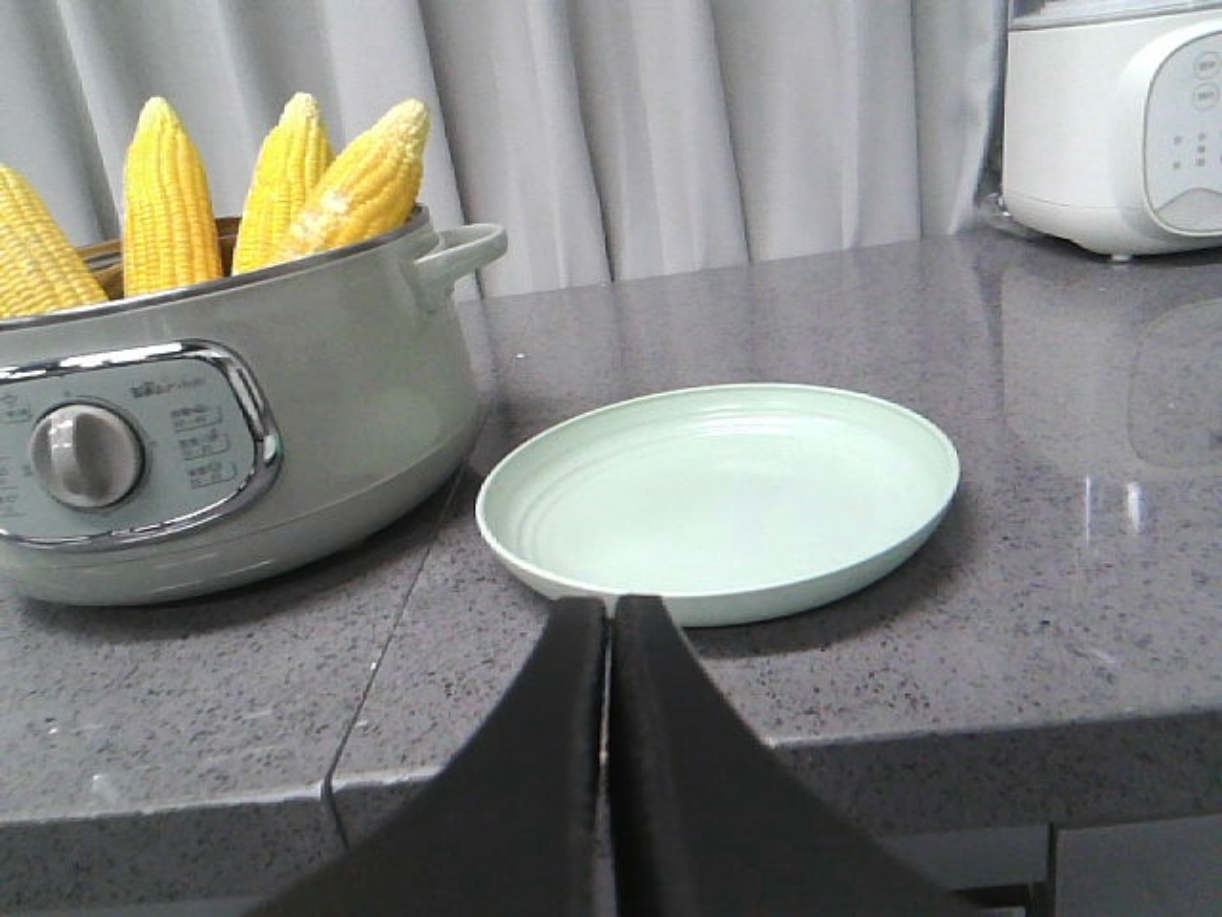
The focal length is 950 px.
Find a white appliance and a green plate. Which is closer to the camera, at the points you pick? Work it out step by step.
White appliance: pixel (1117, 125), depth ~ 63.9 cm
Green plate: pixel (726, 488), depth ~ 42.8 cm
Compare the depths: 42.8 < 63.9
Closer to the camera: green plate
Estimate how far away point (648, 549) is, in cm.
38.7
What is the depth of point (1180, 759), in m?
0.282
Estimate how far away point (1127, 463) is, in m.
0.411
